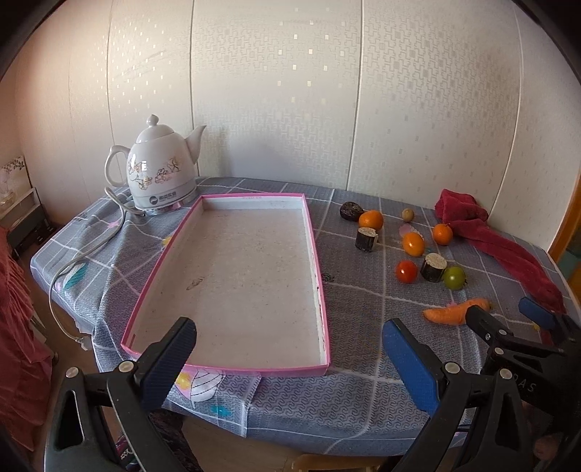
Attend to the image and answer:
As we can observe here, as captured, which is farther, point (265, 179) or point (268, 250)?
point (265, 179)

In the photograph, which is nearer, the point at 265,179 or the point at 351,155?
the point at 351,155

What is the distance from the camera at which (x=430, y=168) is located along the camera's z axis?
1.266 feet

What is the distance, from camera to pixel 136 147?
319 mm

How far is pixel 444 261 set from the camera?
0.830ft

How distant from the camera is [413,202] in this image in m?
0.445

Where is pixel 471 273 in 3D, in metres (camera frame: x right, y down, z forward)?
(0.293, 0.033, 0.269)

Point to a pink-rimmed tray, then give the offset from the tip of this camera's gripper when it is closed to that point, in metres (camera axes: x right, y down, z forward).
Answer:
(316, 275), offset (0.029, -0.011, 0.103)

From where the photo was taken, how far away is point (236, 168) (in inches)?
20.19

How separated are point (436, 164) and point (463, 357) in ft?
1.276

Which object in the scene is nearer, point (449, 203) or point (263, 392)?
point (263, 392)

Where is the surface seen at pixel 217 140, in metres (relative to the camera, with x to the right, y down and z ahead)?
(-0.175, -0.275, 0.476)

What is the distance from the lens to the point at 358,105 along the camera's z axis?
1.169 feet

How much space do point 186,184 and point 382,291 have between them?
39.6cm

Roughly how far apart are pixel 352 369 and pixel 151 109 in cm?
72.6

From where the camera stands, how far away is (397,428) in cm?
12.7

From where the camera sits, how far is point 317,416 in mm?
142

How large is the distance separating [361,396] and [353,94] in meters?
0.477

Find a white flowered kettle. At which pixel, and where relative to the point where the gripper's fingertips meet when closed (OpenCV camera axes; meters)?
[159, 171], offset (-0.236, -0.185, 0.209)
